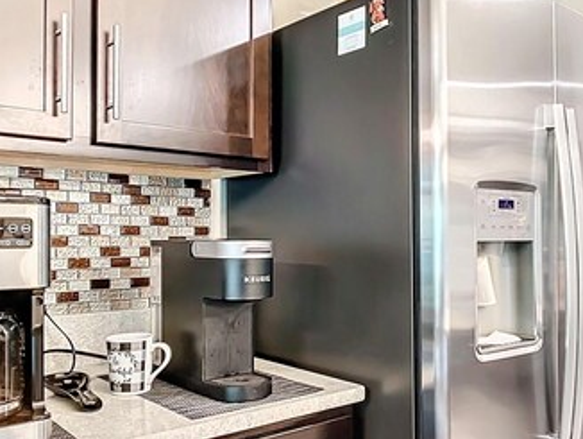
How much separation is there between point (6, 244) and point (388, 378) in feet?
2.58

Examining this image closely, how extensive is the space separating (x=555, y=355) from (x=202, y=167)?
3.12ft

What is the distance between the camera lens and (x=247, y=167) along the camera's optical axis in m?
1.76

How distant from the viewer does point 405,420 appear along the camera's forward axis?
1.43 m

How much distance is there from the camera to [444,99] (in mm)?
1363

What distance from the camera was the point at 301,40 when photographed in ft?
5.70

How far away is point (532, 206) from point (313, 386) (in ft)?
2.09

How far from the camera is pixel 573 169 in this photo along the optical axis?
1.57m

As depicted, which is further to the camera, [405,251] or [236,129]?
[236,129]

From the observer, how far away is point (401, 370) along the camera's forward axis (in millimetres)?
1439

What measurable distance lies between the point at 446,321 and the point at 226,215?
2.92ft

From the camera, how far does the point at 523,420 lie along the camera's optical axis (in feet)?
4.90

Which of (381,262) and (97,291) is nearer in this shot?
(381,262)

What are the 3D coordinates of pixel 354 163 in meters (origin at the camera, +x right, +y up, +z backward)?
(0.15, 0.13, -1.56)

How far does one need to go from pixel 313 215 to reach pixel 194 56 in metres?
0.46

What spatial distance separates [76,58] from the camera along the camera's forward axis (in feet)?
4.71

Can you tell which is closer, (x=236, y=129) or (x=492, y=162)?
(x=492, y=162)

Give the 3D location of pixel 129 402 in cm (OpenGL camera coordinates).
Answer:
(-32, -37, -148)

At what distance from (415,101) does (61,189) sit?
0.92m

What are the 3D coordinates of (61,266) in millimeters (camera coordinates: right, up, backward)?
(-557, -112, -1783)

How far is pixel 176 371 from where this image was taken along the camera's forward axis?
1613 millimetres
